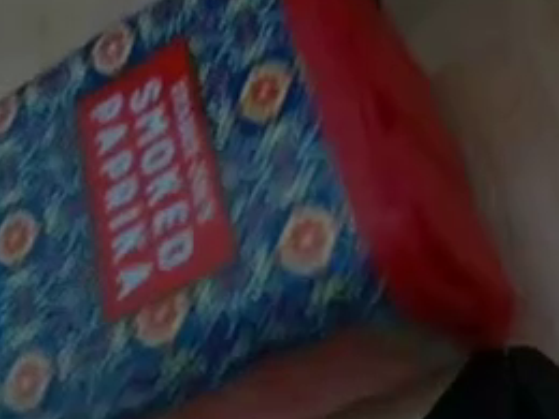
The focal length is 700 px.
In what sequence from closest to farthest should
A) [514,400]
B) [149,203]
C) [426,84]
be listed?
[514,400] → [149,203] → [426,84]

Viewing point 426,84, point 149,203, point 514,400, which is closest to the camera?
point 514,400

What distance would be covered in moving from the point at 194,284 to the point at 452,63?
74 millimetres

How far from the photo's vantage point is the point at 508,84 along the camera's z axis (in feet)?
0.426

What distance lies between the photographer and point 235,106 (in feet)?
0.323

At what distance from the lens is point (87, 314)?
100 mm

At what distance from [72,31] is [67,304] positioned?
0.116 meters

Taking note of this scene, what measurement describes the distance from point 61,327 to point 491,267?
6.2 cm

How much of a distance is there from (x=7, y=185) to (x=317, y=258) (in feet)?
0.180

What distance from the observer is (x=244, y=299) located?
0.088m

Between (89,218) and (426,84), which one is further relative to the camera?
(426,84)

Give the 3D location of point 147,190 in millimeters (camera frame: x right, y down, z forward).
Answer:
(-17, -2, 102)

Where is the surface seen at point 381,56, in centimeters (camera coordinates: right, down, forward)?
(1.6, -2.3, 10.7)

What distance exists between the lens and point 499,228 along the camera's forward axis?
0.122 m

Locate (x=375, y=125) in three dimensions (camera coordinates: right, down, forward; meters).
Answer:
(0.012, -0.011, 0.090)

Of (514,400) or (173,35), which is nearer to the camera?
(514,400)

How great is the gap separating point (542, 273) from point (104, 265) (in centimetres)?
7.0

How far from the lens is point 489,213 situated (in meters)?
0.124

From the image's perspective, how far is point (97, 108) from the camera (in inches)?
4.41

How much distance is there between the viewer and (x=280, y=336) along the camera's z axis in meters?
0.086

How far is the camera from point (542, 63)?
128 millimetres
